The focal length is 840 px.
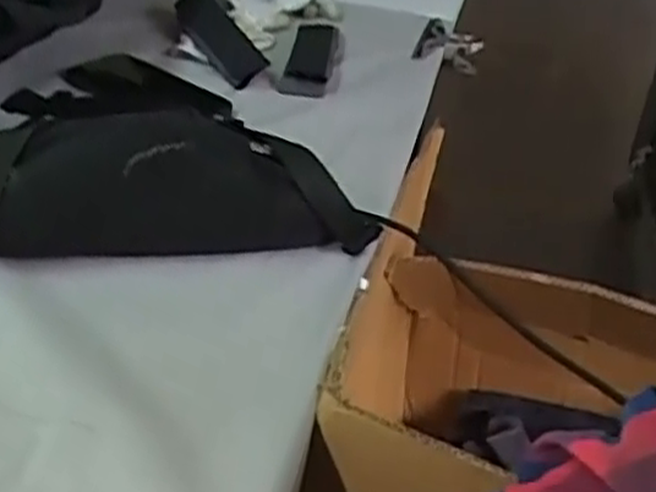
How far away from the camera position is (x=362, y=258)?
1.965 ft

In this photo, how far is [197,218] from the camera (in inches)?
23.03

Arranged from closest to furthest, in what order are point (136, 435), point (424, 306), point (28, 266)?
1. point (136, 435)
2. point (28, 266)
3. point (424, 306)

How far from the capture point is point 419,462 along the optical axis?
451 millimetres

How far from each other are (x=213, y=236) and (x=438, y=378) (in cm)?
55.0

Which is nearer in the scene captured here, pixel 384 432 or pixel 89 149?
pixel 384 432

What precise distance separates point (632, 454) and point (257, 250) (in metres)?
0.323

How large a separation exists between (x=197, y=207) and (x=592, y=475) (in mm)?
340

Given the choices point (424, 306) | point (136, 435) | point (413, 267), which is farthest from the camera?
point (424, 306)

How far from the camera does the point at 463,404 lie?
100.1 cm

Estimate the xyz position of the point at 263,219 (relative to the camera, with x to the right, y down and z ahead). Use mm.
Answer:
(-45, -18, 587)

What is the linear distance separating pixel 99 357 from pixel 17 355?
0.051 m

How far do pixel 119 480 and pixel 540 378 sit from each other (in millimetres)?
637

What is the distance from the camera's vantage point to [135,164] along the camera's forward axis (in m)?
0.585

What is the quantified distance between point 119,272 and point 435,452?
252 mm

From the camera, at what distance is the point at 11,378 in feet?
1.576

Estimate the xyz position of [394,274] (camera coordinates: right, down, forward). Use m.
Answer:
(0.065, 0.028, 0.820)

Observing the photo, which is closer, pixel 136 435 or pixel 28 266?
pixel 136 435

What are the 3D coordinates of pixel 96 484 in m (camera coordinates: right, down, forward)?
(-0.116, 0.119, 0.416)

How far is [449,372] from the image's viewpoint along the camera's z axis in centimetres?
105.2

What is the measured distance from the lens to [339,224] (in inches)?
23.17

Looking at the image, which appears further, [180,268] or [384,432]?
[180,268]

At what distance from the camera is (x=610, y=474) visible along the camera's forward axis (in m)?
0.327
